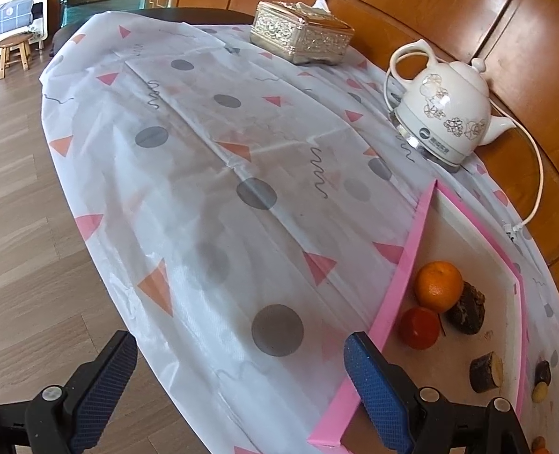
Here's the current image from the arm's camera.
Ranking the pink tray at column 397, row 296 and the surface at column 251, row 71 by distance from the camera, which comes out farther?
=> surface at column 251, row 71
Ranking the surface at column 61, row 74 and the surface at column 298, row 71 by distance from the camera, which comes out farther?
=> surface at column 298, row 71
Ranking the surface at column 106, row 191 and the surface at column 391, row 167 by distance from the camera, which comes out farther?
=> surface at column 391, row 167
How far is it from the surface at column 298, row 71 over to the pink tray at column 397, row 296? I need it in centimeters. Round it. Number only.
=> 38
Depth reading at the surface at column 176, row 76? I need it in centimeters. Round it. Number only.
=> 29
